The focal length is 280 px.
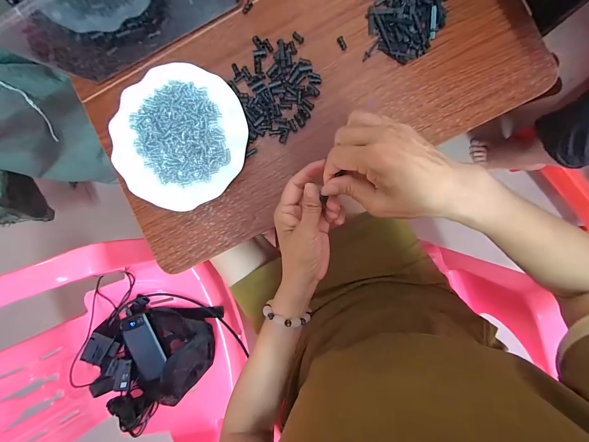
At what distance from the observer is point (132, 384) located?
2.083ft

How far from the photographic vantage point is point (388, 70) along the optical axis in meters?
0.364

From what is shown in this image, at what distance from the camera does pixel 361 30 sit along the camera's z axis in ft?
1.204

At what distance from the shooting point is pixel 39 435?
521 mm

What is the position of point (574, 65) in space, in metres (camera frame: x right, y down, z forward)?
(0.803, -0.446, 0.801)

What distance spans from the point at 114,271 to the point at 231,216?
0.370 meters

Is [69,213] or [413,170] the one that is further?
[69,213]

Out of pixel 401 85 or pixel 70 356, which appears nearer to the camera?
pixel 401 85

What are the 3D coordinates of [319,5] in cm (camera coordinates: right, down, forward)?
(3.4, -28.9, 37.4)

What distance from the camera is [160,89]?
373 millimetres

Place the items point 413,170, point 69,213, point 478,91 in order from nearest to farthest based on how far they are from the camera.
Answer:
point 413,170 → point 478,91 → point 69,213

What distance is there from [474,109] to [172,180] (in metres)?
0.408

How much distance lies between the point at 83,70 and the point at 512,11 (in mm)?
553

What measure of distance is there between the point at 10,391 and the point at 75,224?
49.5 centimetres

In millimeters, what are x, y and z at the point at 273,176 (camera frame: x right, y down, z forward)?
(-29, -63, 391)

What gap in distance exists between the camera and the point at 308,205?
11.94 inches

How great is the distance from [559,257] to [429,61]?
0.269 m

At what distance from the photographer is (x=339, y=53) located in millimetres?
371

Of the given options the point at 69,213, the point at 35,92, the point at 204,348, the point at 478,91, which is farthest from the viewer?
the point at 69,213

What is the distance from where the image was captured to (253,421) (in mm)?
320

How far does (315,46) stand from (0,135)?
517mm

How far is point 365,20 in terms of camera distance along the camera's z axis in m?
0.366

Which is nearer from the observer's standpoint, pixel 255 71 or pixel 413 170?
pixel 413 170
